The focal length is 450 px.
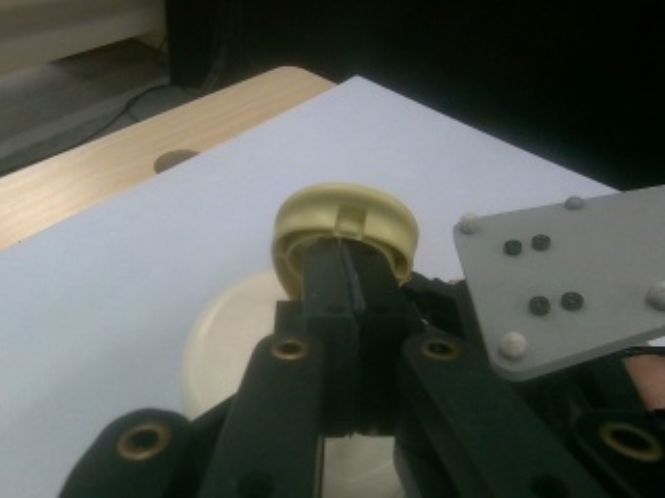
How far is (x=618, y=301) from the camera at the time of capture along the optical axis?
9.4 centimetres

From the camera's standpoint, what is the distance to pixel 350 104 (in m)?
0.486

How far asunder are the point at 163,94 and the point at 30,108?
43.7cm

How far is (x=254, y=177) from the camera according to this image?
371mm

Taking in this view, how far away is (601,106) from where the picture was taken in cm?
55.4

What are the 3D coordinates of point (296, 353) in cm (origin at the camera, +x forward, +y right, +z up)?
(7.1, -0.6, -1.6)

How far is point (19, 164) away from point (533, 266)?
1459 millimetres

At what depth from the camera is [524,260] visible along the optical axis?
111mm

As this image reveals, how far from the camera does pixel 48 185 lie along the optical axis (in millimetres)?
353

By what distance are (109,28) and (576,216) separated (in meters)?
1.653

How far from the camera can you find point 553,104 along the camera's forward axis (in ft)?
1.902

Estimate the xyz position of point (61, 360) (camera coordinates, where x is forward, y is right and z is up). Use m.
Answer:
(0.232, -0.148, -0.061)

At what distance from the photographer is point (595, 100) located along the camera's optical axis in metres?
0.555

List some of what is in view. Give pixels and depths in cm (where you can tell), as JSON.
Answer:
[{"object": "yellowish round lid", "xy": [346, 223]}, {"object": "cream container", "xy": [217, 347], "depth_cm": 12.0}]

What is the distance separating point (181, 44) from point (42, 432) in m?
1.444

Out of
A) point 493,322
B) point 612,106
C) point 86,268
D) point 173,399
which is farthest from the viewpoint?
point 612,106

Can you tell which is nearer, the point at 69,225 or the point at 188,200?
the point at 69,225

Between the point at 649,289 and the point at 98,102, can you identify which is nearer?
the point at 649,289
